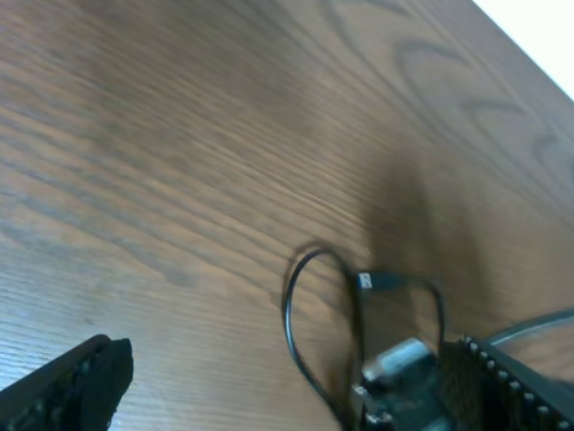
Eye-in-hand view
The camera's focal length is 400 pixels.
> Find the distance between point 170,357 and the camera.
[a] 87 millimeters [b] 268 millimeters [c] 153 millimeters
[b] 268 millimeters
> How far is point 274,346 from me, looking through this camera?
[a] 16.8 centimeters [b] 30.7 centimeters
[b] 30.7 centimeters
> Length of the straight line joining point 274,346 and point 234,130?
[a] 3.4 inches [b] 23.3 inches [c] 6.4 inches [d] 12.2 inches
[c] 6.4 inches
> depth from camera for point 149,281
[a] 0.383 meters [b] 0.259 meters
[b] 0.259 meters
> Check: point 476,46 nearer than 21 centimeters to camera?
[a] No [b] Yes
[a] No
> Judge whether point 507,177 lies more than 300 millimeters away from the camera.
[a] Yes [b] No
[a] Yes
